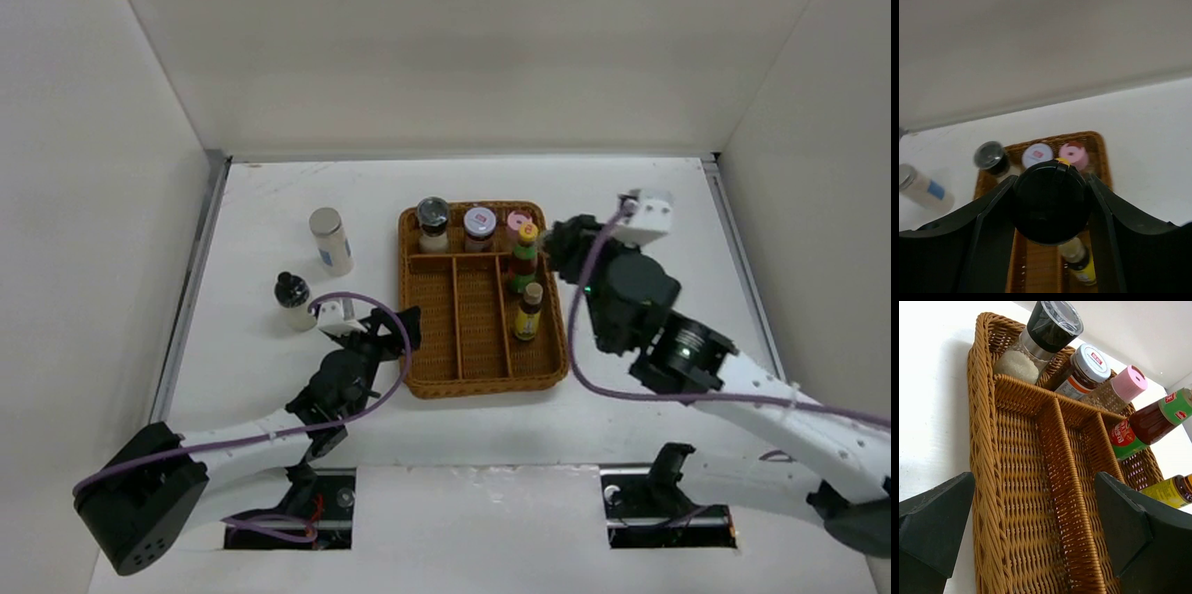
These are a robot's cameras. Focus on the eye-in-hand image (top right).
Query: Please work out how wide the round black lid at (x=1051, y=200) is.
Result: Just about 3.9 centimeters.
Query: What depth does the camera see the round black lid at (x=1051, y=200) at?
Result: About 11.5 centimeters.
